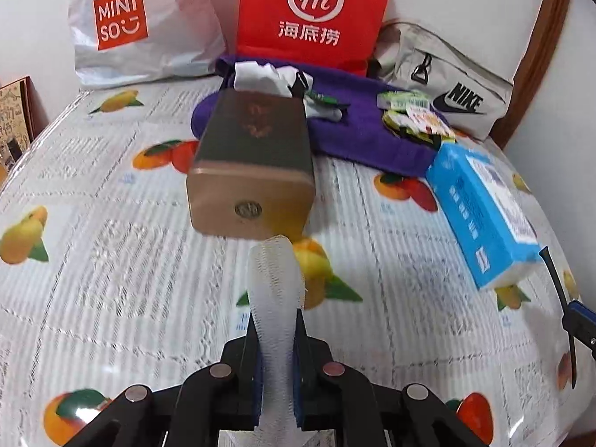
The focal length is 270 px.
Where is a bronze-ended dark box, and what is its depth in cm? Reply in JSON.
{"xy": [252, 167], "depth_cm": 15.6}
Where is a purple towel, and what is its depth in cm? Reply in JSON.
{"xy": [367, 136], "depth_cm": 25.3}
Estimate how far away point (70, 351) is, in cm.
13.2
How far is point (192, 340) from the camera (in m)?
0.154
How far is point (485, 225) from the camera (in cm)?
19.7
